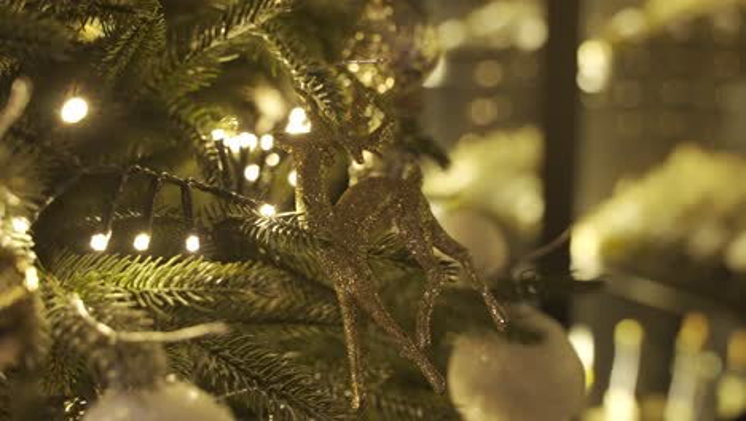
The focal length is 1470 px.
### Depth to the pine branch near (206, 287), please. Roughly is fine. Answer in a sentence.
The z-distance from the camera to the pine branch near (206, 287) is 62 centimetres.

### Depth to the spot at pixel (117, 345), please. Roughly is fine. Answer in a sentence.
The z-distance from the camera to the spot at pixel (117, 345) is 52 centimetres.

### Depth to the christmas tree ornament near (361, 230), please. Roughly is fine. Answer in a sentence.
The z-distance from the camera to the christmas tree ornament near (361, 230) is 63 centimetres.

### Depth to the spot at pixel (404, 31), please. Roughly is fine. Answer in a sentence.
The z-distance from the camera to the spot at pixel (404, 31) is 81 centimetres.

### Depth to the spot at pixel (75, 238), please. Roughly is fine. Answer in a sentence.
The z-distance from the camera to the spot at pixel (75, 238) is 67 centimetres.

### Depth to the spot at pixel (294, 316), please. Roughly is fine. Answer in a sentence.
The z-distance from the camera to the spot at pixel (294, 316) is 69 centimetres.

